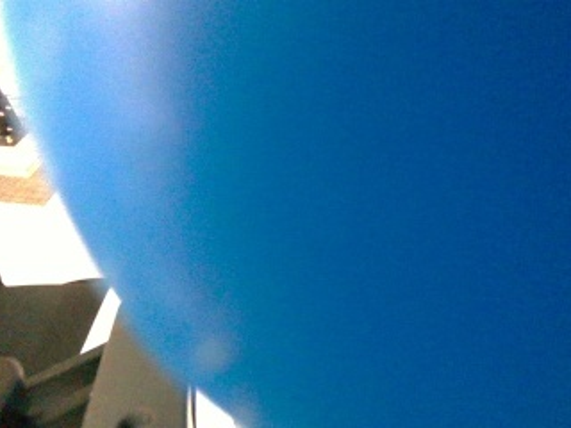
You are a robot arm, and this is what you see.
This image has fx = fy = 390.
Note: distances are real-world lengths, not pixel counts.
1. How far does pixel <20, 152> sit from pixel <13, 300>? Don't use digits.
One hundred twenty-three centimetres
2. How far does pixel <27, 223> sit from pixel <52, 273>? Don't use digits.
Twenty-three centimetres
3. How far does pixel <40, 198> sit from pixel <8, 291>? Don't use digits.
One hundred centimetres
